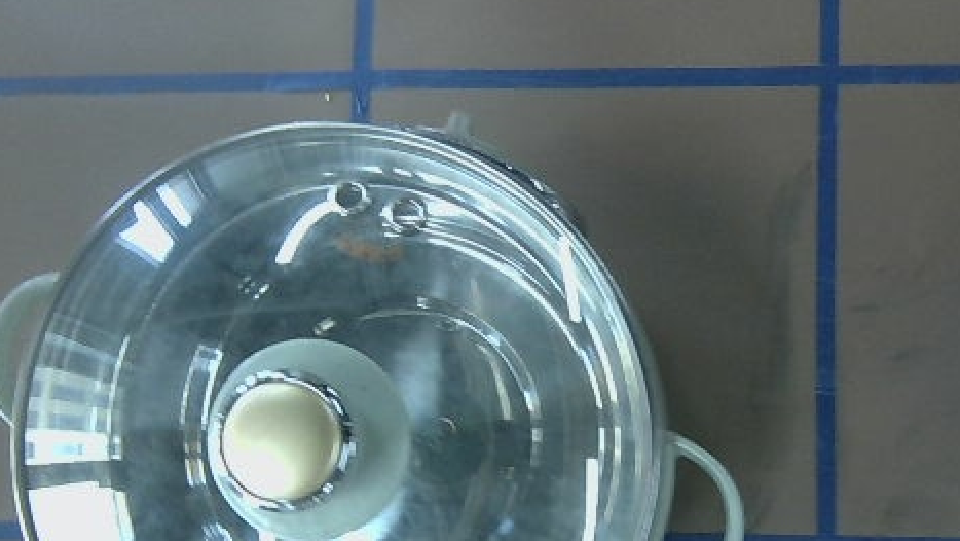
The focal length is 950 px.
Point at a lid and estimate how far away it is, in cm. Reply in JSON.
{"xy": [340, 453], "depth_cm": 30.0}
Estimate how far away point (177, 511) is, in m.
0.40
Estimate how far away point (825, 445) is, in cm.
47.9
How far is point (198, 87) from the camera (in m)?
0.50
